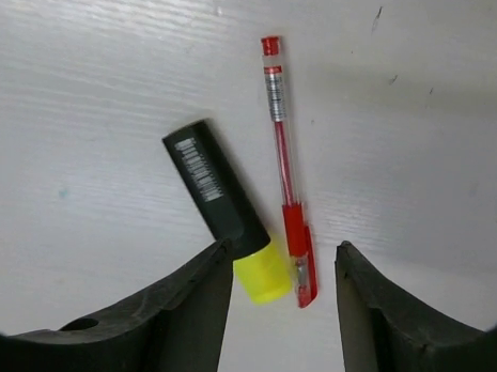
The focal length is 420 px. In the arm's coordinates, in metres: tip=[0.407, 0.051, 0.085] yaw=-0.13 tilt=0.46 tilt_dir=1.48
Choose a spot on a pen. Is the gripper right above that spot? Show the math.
Pen: at (286, 172)
Going straight down, the gripper lands at: (290, 177)
Offset right in the image ≈ -0.002 m
Offset up in the image ≈ 0.003 m
Image right, in the arm's axes = (cos(yaw), sin(yaw)) = (cos(-0.13), sin(-0.13)) = (0.992, -0.130)
Image up, in the arm's axes = (-sin(yaw), cos(yaw)) = (0.130, 0.992)
Move = offset right · image right + offset up · image up = -0.002 · (0.992, -0.130) + 0.003 · (0.130, 0.992) = (-0.002, 0.003) m
Goal = tip + move = (0.407, 0.051) + (-0.002, 0.003) = (0.405, 0.054) m
Length of the move = √((-0.002)² + 0.003²) = 0.004 m
Lined up (within 0.02 m)? 0.004 < 0.02, so yes
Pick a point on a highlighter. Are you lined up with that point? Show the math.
Highlighter: at (220, 204)
Going straight down, the gripper lands at: (290, 177)
Offset right in the image ≈ -0.035 m
Offset up in the image ≈ -0.012 m
Image right, in the arm's axes = (cos(yaw), sin(yaw)) = (cos(-0.13), sin(-0.13)) = (0.992, -0.130)
Image up, in the arm's axes = (-sin(yaw), cos(yaw)) = (0.130, 0.992)
Move = offset right · image right + offset up · image up = -0.035 · (0.992, -0.130) + (-0.012) · (0.130, 0.992) = (-0.036, -0.007) m
Goal = tip + move = (0.407, 0.051) + (-0.036, -0.007) = (0.371, 0.044) m
Length of the move = √((-0.036)² + (-0.007)²) = 0.037 m
Lined up (within 0.02 m)? 0.037 ≥ 0.02, so no
